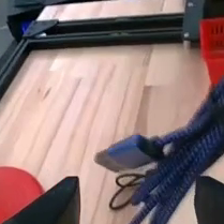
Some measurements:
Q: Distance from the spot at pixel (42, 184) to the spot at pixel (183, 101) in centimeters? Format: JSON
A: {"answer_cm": 23.7}
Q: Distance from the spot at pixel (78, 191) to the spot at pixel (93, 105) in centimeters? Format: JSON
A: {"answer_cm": 45.1}
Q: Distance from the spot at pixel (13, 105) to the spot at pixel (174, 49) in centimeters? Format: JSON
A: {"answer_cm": 29.5}
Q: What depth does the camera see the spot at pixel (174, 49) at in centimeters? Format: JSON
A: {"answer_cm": 62.0}
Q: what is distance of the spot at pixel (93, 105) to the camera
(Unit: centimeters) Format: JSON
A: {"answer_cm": 55.1}
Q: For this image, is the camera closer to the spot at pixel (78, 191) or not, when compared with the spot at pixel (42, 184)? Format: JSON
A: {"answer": true}
